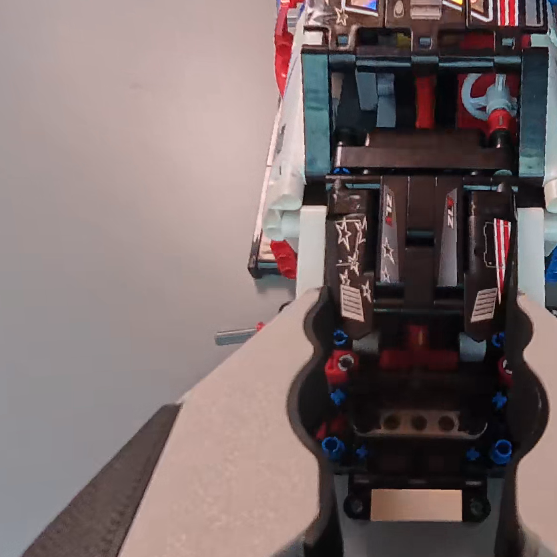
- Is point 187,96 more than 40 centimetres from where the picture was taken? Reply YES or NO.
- NO
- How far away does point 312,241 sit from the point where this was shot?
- 16.0 centimetres
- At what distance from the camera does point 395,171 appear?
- 15.6 centimetres
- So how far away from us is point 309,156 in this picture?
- 16.7 centimetres
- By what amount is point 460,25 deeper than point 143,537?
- 8.5 centimetres
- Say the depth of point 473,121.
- 16.8 centimetres
